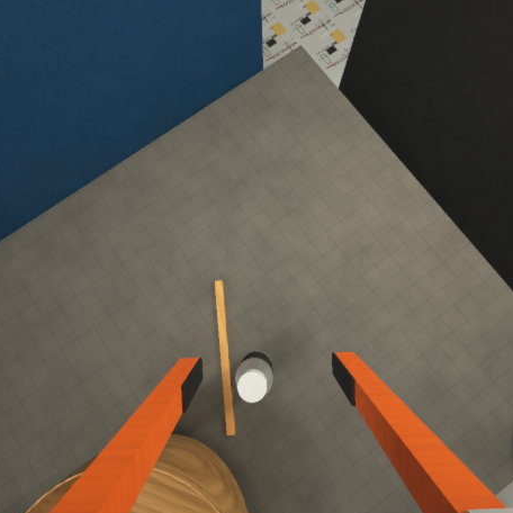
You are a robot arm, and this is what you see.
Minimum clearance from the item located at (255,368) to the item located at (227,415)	1.6 cm
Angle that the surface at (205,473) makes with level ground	87°
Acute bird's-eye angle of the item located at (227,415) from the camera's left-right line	84°
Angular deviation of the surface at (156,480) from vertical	90°
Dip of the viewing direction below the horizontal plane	79°
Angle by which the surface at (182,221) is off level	0°
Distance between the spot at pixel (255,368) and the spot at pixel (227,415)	12.0 cm
